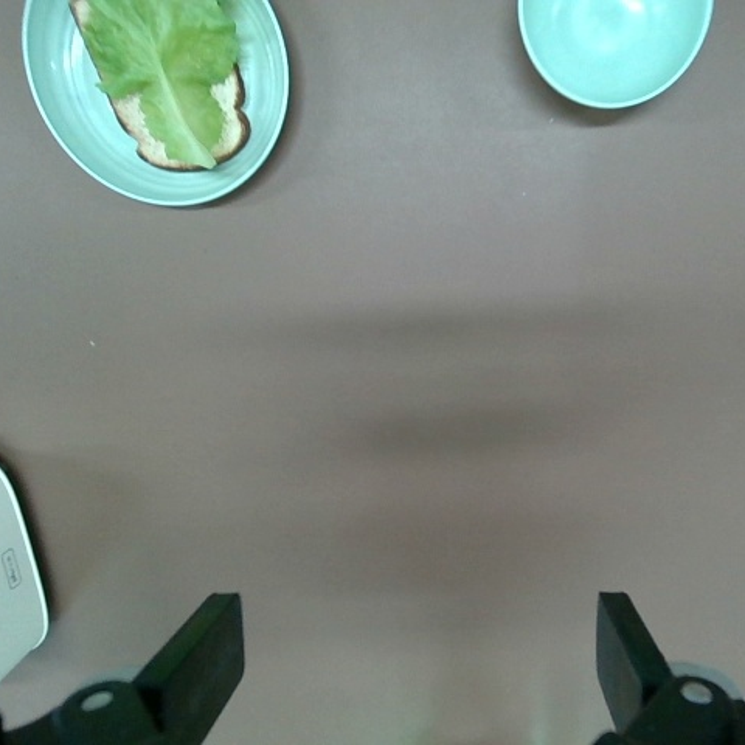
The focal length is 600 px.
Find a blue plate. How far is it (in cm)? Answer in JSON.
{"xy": [604, 53], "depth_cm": 45.4}
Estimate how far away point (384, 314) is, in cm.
52.8
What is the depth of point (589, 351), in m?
0.536
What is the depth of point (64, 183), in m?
0.499
